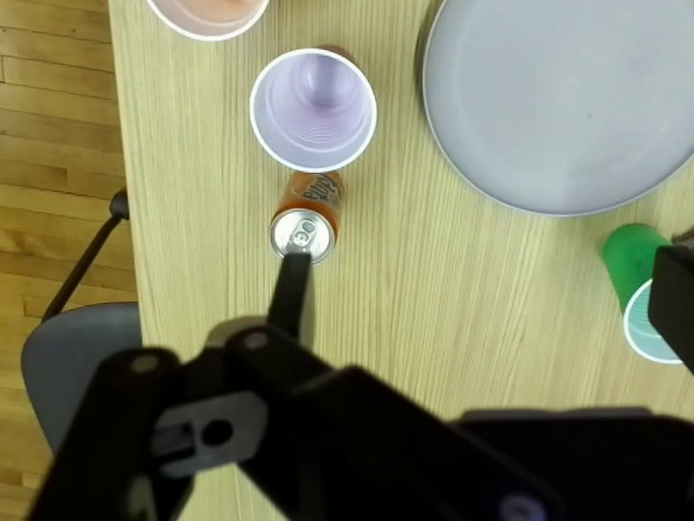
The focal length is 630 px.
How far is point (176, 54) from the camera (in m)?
0.566
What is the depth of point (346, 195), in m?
0.608
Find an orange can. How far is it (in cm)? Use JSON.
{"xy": [308, 213], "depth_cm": 51.2}
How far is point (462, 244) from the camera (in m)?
0.619
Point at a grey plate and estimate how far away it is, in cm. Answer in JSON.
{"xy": [583, 50], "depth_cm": 54.2}
